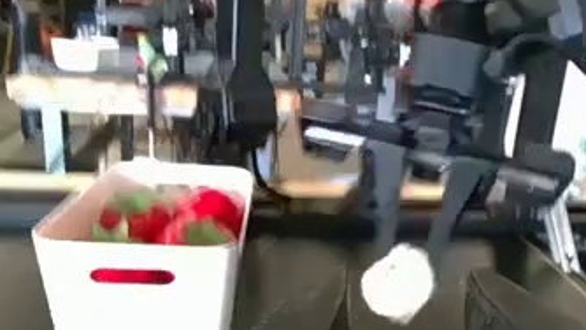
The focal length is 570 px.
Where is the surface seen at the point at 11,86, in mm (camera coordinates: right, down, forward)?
(-755, -208, 1651)

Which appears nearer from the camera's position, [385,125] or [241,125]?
[385,125]

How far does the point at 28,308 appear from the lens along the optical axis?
18.19 inches

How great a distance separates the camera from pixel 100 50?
6.046 ft

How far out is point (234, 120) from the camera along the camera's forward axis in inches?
23.24

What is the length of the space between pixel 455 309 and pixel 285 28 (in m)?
1.462

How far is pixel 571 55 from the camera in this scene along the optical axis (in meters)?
0.350

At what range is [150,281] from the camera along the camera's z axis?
1.311 ft

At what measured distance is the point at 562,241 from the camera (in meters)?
0.586

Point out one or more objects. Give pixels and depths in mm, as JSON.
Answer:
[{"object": "bulb", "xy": [397, 285], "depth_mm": 331}, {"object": "tomato basket", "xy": [139, 285], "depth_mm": 395}]

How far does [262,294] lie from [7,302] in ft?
0.650

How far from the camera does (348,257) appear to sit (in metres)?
0.571

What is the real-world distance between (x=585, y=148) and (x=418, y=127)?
3.105 meters

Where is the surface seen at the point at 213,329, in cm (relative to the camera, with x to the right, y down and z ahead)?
(-5.5, 11.6, 40.5)

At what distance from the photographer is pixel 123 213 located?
502mm

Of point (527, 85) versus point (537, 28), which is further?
point (527, 85)

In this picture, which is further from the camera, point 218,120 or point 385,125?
point 218,120

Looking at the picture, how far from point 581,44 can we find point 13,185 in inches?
25.17
